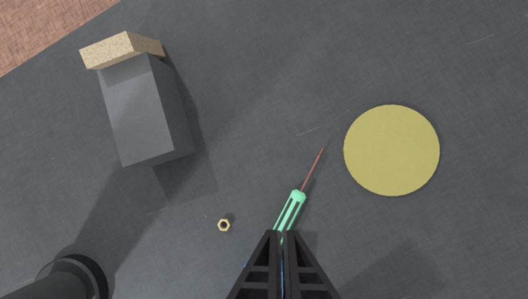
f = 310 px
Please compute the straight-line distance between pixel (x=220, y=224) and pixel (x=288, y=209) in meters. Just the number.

0.08

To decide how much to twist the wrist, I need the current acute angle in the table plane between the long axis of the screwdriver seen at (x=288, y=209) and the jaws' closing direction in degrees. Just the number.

64

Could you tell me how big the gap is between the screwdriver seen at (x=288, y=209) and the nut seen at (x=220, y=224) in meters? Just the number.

0.04

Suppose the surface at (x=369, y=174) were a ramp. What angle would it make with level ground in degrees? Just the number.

0

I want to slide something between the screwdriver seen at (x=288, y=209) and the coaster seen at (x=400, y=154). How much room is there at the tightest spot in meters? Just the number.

0.02

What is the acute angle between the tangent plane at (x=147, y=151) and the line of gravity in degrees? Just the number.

90

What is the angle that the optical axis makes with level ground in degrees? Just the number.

81

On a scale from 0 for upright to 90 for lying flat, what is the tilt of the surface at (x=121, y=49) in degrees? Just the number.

74

